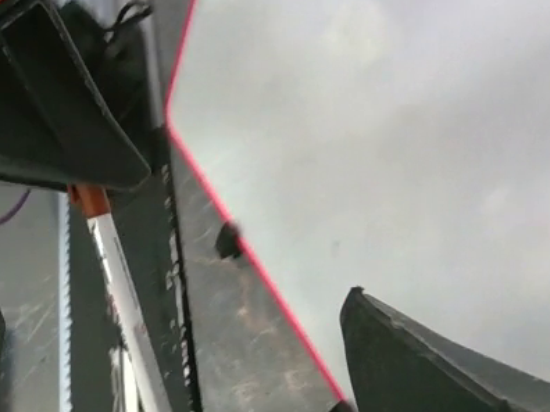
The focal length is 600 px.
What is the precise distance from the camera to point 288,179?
38.7 centimetres

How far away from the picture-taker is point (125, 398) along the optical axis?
45.1 centimetres

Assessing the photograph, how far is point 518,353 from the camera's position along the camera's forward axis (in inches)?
10.48

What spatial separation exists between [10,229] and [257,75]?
346 mm

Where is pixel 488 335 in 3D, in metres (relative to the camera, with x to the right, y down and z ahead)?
(0.092, 0.057, 0.277)

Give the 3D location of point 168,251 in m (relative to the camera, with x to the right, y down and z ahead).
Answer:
(-0.090, 0.038, 0.497)

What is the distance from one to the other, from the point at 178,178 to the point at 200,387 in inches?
7.43

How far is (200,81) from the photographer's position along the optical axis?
468 millimetres

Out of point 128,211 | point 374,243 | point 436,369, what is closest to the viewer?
point 436,369

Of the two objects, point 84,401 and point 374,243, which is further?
point 84,401

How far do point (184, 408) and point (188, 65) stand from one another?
0.27 metres

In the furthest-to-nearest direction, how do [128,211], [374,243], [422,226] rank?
[128,211] → [374,243] → [422,226]

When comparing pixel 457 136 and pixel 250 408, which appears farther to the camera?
pixel 250 408

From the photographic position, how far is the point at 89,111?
0.22 m

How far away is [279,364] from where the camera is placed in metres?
0.41

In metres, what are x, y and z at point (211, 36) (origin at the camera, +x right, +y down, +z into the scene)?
(-0.048, -0.125, 0.449)

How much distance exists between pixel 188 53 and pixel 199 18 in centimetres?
3.1

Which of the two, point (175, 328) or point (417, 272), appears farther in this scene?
point (175, 328)

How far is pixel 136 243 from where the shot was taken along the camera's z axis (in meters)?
0.52

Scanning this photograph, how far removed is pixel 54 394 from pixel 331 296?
27.0cm

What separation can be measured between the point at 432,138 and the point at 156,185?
300 millimetres

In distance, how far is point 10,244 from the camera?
0.59 metres

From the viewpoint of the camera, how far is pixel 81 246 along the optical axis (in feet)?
1.77
